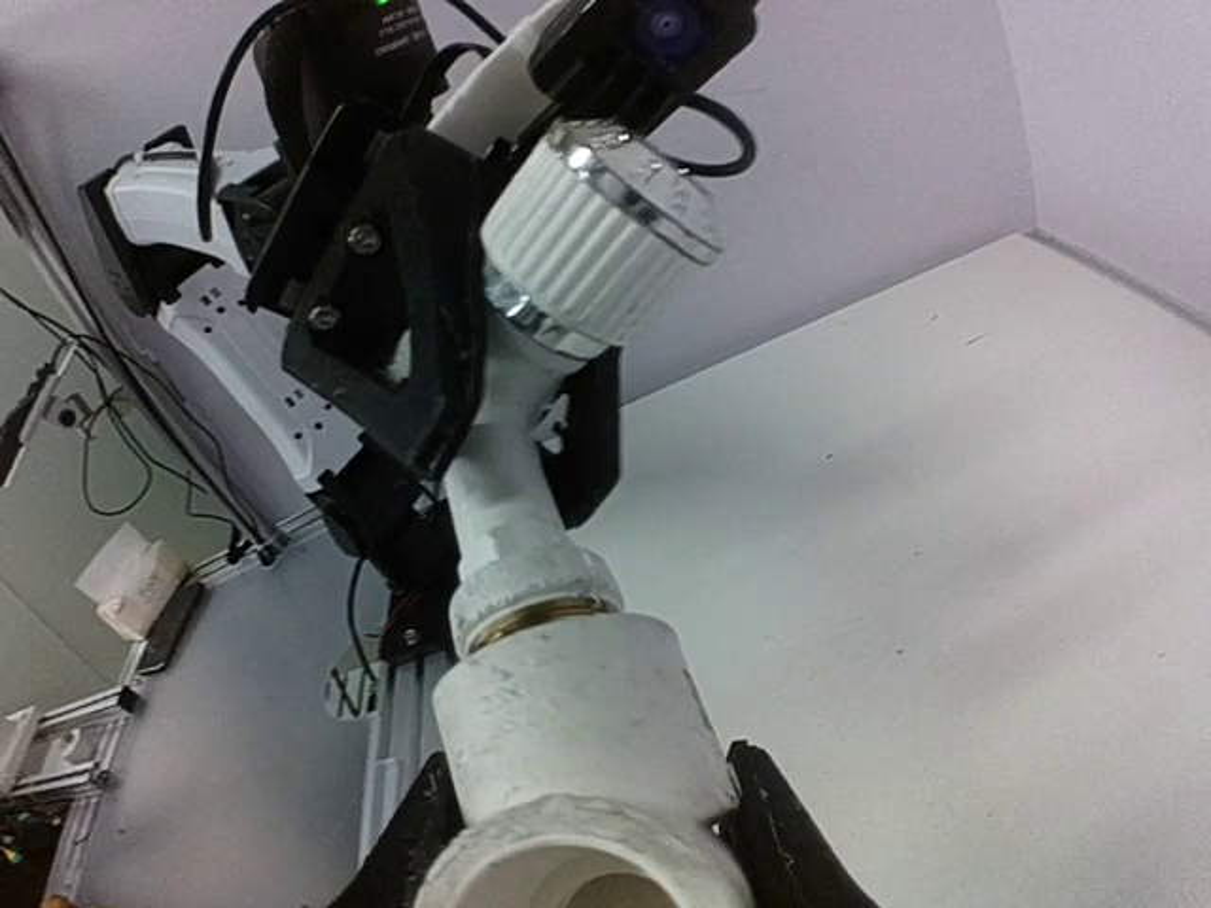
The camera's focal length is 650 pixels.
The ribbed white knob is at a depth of 3.7 inches.
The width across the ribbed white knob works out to 1.3 inches.
